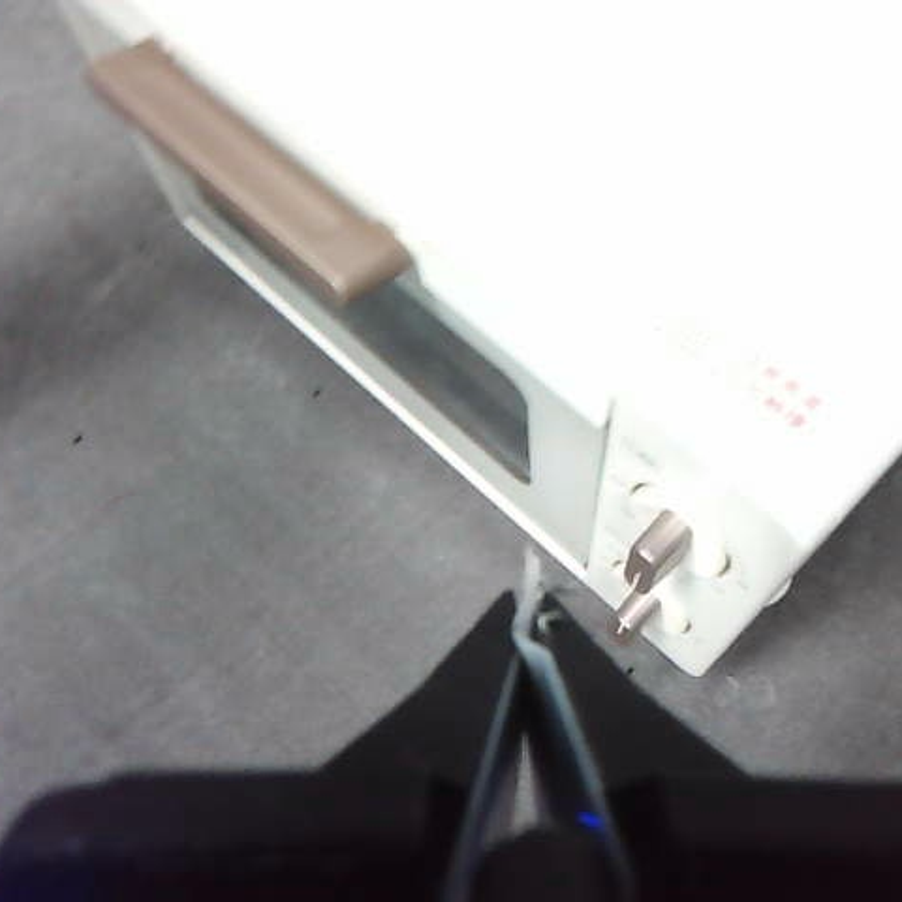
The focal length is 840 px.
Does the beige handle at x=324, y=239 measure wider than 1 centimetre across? Yes.
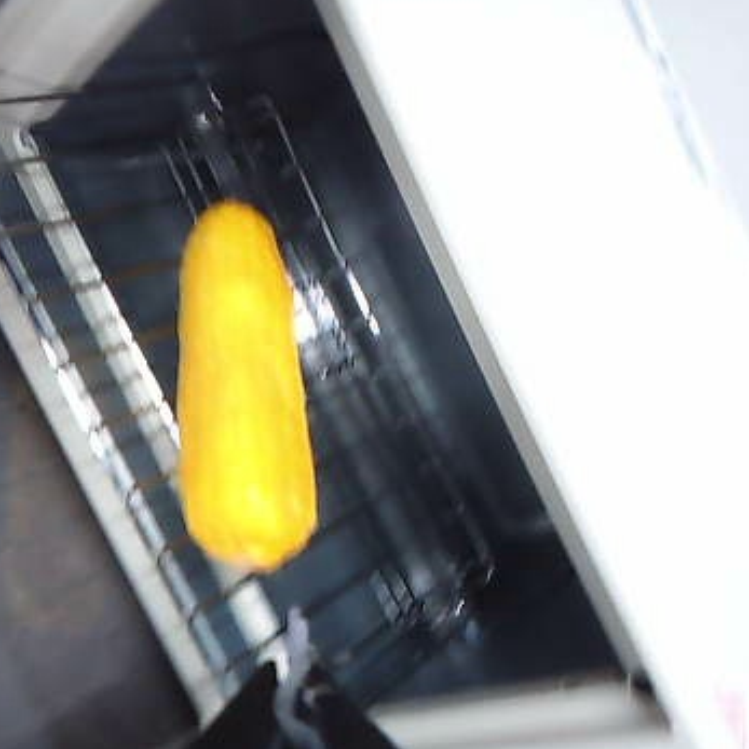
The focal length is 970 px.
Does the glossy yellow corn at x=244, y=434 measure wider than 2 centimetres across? Yes.
